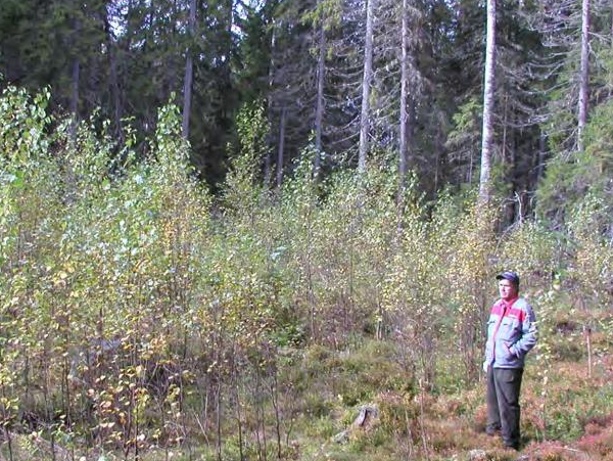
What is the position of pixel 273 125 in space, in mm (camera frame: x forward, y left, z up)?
(31586, 1581, 4864)

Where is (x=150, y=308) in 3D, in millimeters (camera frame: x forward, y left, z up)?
(6080, 1421, -708)

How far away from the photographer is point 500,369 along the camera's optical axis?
7868mm

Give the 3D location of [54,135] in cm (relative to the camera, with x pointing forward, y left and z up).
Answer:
(889, 339, 128)

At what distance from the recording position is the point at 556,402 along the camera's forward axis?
30.7ft

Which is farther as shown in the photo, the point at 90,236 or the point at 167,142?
the point at 167,142

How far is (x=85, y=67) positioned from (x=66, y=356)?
20.9 metres

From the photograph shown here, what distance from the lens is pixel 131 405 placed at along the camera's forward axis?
19.5 feet

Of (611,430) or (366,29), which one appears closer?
(611,430)

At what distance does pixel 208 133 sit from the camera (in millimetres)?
29121

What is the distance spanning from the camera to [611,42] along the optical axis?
22298 millimetres

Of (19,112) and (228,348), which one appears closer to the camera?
(19,112)

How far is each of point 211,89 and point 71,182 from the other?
67.7ft

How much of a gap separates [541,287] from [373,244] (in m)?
3.88

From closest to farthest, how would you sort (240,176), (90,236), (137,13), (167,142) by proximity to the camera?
(90,236) < (167,142) < (240,176) < (137,13)

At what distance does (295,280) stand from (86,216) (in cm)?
589

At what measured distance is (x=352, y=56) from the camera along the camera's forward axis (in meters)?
25.7

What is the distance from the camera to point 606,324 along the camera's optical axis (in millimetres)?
12137

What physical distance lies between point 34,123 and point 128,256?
8.07 ft

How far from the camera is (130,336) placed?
236 inches

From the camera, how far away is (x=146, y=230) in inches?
219

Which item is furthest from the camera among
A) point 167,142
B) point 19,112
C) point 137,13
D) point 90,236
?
point 137,13

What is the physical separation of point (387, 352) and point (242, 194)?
16.1 feet
